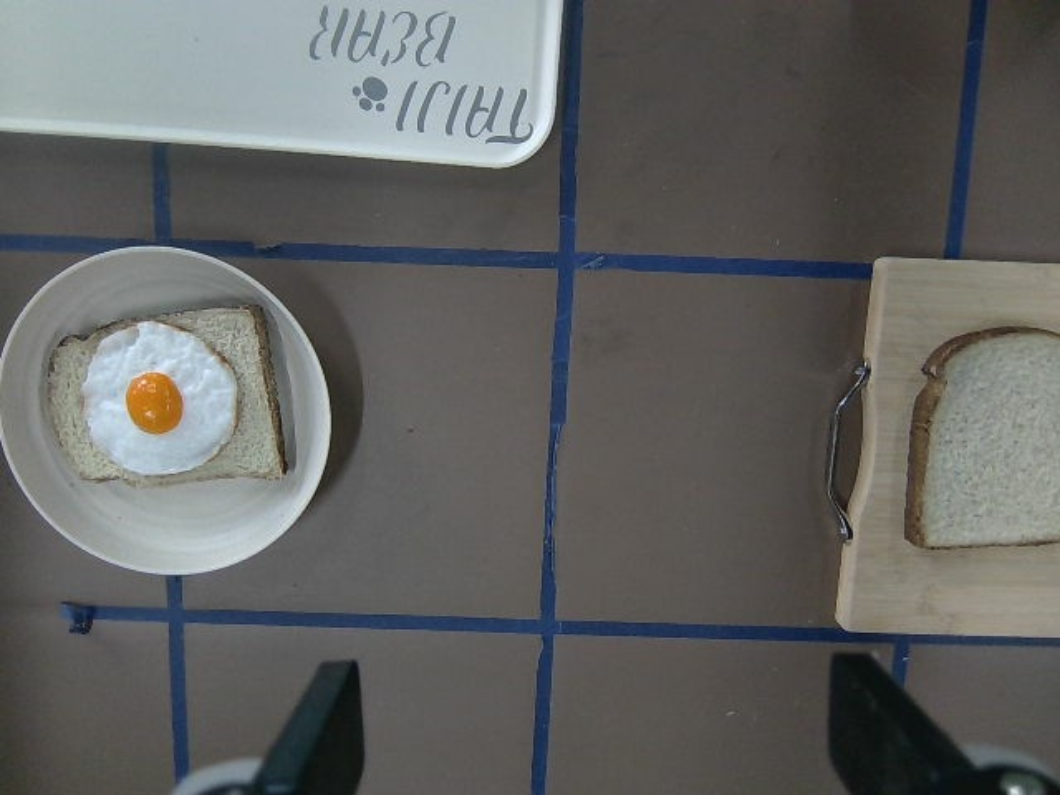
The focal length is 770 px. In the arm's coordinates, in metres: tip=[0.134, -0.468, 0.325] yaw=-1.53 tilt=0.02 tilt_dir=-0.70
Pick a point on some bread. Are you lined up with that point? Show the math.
Bread: at (234, 330)
Going straight down, the gripper lands at: (548, 437)
Error right in the image: about -0.185 m
Error up in the image: about 0.072 m
Image right, in the arm's axes = (cos(yaw), sin(yaw)) = (cos(-1.53), sin(-1.53)) = (0.041, -0.999)
Image up, in the arm's axes = (-sin(yaw), cos(yaw)) = (0.999, 0.041)
Move = error right * image right + error up * image up = -0.185 * (0.041, -0.999) + 0.072 * (0.999, 0.041) = (0.064, 0.188) m
Target = tip + move = (0.134, -0.468) + (0.064, 0.188) = (0.198, -0.280) m
Distance to move = sqrt(0.064^2 + 0.188^2) = 0.199 m
Lined up (within 0.02 m)? 0.199 >= 0.02, so no
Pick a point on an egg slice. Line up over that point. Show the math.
Egg slice: at (156, 390)
Going straight down, the gripper lands at: (548, 437)
Error right in the image: about -0.229 m
Error up in the image: about 0.038 m
Image right, in the arm's axes = (cos(yaw), sin(yaw)) = (cos(-1.53), sin(-1.53)) = (0.041, -0.999)
Image up, in the arm's axes = (-sin(yaw), cos(yaw)) = (0.999, 0.041)
Move = error right * image right + error up * image up = -0.229 * (0.041, -0.999) + 0.038 * (0.999, 0.041) = (0.029, 0.230) m
Target = tip + move = (0.134, -0.468) + (0.029, 0.230) = (0.163, -0.238) m
Distance to move = sqrt(0.029^2 + 0.230^2) = 0.232 m
Lined up to begin with (within 0.02 m)? 0.232 >= 0.02, so no
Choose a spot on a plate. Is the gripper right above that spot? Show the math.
Plate: at (189, 529)
Going straight down, the gripper lands at: (548, 437)
Error right in the image: about -0.228 m
Error up in the image: about -0.053 m
Image right, in the arm's axes = (cos(yaw), sin(yaw)) = (cos(-1.53), sin(-1.53)) = (0.041, -0.999)
Image up, in the arm's axes = (-sin(yaw), cos(yaw)) = (0.999, 0.041)
Move = error right * image right + error up * image up = -0.228 * (0.041, -0.999) + (-0.053) * (0.999, 0.041) = (-0.062, 0.226) m
Target = tip + move = (0.134, -0.468) + (-0.062, 0.226) = (0.072, -0.242) m
Distance to move = sqrt((-0.062)^2 + 0.226^2) = 0.234 m
Lined up (within 0.02 m)? 0.234 >= 0.02, so no
